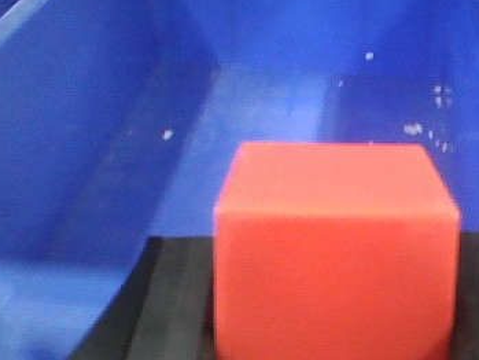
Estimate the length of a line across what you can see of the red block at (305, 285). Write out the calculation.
Physical size ≈ 3.4 cm
Opposite edges: (214, 285), (456, 285)
Size in the image = 456 - 214 = 242 px
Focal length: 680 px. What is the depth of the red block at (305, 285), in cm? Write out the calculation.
Depth = focal length × physical size / size in the image = 680 × 3.4 / 242 = 9.6 cm
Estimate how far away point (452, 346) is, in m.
0.117
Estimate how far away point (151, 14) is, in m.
0.708
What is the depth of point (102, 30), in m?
0.599
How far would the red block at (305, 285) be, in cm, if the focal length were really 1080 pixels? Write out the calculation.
Depth = focal length × physical size / size in the image = 1080 × 3.4 / 242 = 15.2 cm
